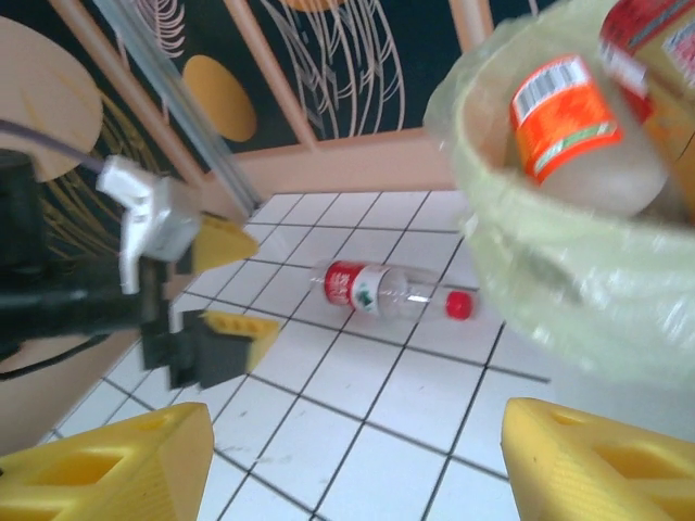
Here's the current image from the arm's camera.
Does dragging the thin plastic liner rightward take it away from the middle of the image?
yes
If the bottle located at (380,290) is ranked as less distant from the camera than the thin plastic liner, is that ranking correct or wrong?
wrong
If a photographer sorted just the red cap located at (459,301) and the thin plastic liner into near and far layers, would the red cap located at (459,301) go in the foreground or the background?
the background
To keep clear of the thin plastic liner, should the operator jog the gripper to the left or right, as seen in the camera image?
left
